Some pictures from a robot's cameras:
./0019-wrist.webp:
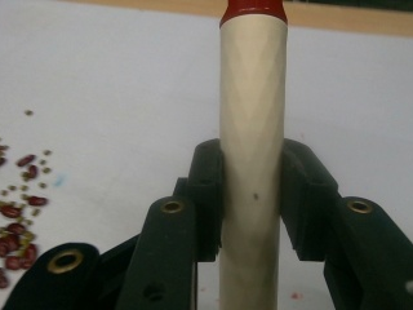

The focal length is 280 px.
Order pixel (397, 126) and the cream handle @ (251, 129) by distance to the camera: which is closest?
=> The cream handle @ (251, 129) is nearer the lens.
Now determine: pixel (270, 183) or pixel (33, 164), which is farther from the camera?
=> Pixel (33, 164) is farther.
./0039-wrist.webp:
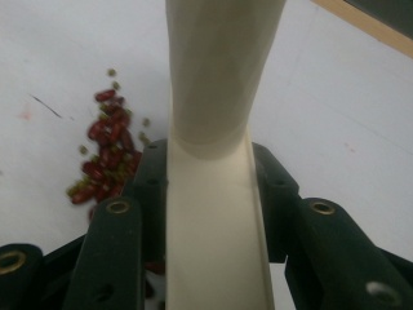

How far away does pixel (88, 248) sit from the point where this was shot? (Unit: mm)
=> It's 56 mm away.
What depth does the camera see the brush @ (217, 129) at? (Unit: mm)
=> Roughly 86 mm from the viewpoint.
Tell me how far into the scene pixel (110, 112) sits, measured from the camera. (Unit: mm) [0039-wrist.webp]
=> Looks like 170 mm.
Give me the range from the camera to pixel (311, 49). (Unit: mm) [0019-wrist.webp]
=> Approximately 303 mm.
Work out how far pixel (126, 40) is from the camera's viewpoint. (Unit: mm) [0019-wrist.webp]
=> Around 358 mm.
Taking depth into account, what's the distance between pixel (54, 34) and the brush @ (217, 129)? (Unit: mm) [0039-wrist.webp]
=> approx 167 mm
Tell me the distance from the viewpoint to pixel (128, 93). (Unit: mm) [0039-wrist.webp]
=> Pixel (128, 93) sits about 183 mm away.
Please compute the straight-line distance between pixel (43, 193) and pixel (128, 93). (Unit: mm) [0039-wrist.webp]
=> About 83 mm.
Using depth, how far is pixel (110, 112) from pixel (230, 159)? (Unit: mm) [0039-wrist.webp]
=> Estimated: 107 mm.
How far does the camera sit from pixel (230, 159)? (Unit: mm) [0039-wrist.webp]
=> Maybe 93 mm.
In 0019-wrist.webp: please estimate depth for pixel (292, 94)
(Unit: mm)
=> 265 mm or so.
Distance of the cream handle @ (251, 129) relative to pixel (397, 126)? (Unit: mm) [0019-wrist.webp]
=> Roughly 205 mm in a straight line.
